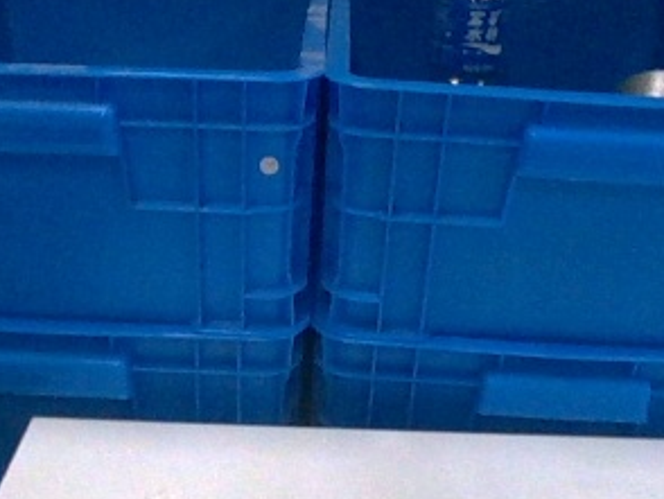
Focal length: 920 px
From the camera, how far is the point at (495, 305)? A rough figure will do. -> 55 cm from the camera.
